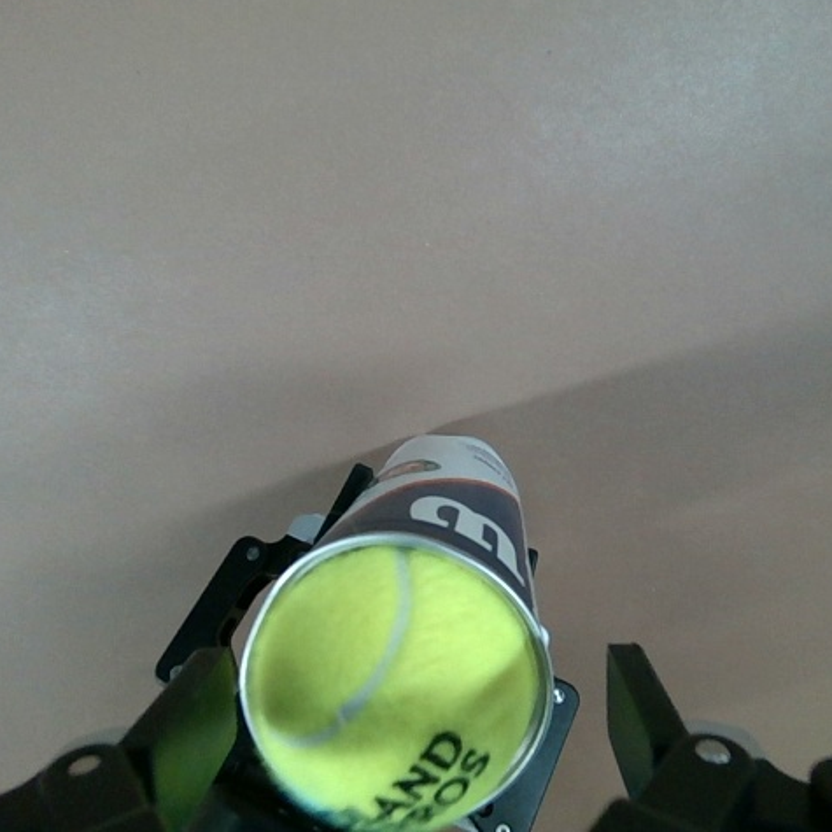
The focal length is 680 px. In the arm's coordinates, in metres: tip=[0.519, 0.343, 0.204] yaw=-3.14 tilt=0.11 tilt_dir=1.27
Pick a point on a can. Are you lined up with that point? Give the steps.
Can: at (426, 603)
Going straight down, the gripper lands at: (420, 661)
Offset right in the picture ≈ 0.003 m
Offset up in the picture ≈ 0.021 m
Picture right, in the arm's axes = (cos(yaw), sin(yaw)) = (cos(-3.14), sin(-3.14)) = (-1.000, -0.002)
Picture up, in the arm's axes = (-sin(yaw), cos(yaw)) = (0.002, -1.000)
Move = offset right · picture right + offset up · picture up = 0.003 · (-1.000, -0.002) + 0.021 · (0.002, -1.000) = (-0.003, -0.021) m
New position = tip + move = (0.519, 0.343) + (-0.003, -0.021) = (0.516, 0.322) m
Length of the move = √((-0.003)² + (-0.021)²) = 0.021 m
Lined up (within 0.02 m)? 0.021 ≥ 0.02, so no
